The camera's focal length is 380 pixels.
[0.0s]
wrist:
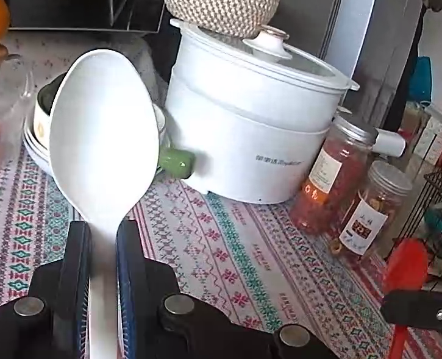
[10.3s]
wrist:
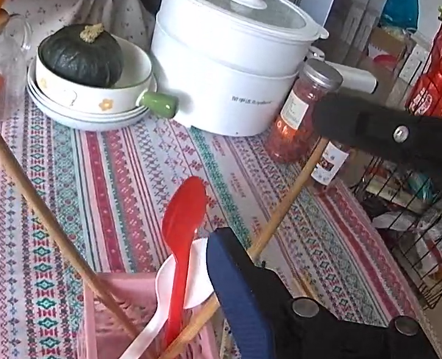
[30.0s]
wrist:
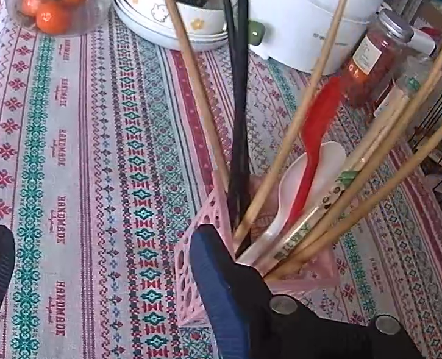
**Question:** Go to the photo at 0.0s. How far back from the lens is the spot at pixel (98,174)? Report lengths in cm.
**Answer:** 13.6 cm

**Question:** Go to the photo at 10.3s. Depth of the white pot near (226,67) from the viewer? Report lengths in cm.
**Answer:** 45.8 cm

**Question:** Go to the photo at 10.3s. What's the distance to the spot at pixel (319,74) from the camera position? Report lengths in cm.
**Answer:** 47.3 cm

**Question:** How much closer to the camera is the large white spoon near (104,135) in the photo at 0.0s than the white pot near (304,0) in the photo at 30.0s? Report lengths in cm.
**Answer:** 30.6 cm

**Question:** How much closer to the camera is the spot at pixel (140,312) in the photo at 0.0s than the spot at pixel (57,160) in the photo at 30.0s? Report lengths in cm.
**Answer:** 21.9 cm

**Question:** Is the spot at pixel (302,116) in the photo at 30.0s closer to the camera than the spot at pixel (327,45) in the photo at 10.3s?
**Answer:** yes

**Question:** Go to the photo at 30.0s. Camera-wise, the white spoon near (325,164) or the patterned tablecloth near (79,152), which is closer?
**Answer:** the white spoon

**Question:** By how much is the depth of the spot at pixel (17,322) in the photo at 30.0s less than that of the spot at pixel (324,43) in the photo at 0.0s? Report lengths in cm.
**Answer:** 46.8 cm

